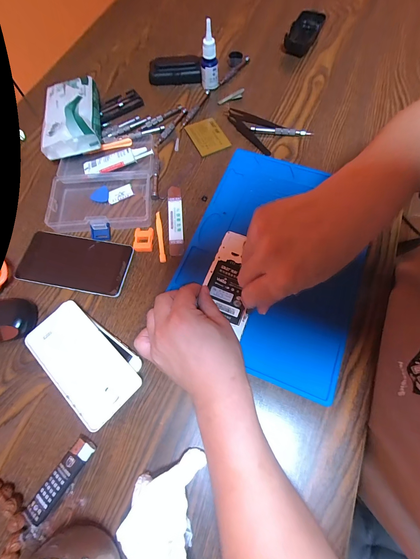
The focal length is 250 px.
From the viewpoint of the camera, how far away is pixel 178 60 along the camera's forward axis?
47.2cm

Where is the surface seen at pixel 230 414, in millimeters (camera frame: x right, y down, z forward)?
(18, 121, 225)

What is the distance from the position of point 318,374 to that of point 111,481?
253 mm

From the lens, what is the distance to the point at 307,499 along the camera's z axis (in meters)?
0.25

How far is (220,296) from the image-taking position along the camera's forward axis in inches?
12.78

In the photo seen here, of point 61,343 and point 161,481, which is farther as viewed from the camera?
point 61,343

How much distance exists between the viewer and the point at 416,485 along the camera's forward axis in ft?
0.65

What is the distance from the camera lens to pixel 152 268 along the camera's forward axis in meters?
0.35

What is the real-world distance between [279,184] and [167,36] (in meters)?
0.44

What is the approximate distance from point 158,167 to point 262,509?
1.435 feet

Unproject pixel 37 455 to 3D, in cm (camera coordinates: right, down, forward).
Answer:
(-18.9, 19.2, 27.5)

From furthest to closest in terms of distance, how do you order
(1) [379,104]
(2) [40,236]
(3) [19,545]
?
(1) [379,104]
(2) [40,236]
(3) [19,545]

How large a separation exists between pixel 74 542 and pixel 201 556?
119mm

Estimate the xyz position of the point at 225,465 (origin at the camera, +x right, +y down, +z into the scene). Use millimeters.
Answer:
(13, 158, 213)

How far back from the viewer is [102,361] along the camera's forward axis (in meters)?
0.30

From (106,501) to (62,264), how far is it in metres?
0.28

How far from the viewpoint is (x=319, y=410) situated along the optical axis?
28.1 centimetres

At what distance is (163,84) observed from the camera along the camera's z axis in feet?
1.59

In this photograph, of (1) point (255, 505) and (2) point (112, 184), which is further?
(2) point (112, 184)

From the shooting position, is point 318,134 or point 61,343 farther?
point 318,134

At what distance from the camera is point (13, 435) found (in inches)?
11.07

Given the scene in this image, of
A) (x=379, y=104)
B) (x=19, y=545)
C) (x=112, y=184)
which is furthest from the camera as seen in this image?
(x=379, y=104)

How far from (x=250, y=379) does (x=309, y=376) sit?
0.223 feet
